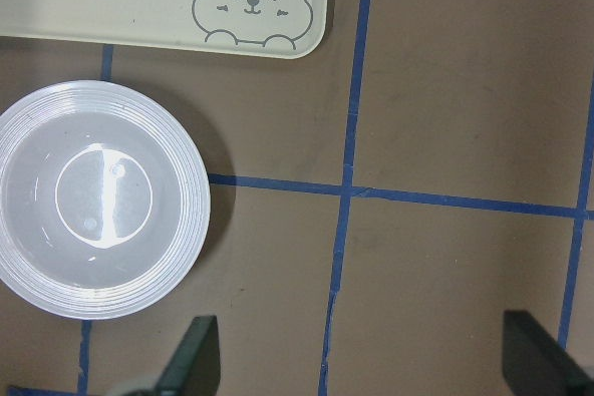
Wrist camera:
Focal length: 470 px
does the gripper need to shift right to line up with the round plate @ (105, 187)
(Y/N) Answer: N.
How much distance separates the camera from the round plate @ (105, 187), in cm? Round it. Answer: Approximately 46 centimeters.
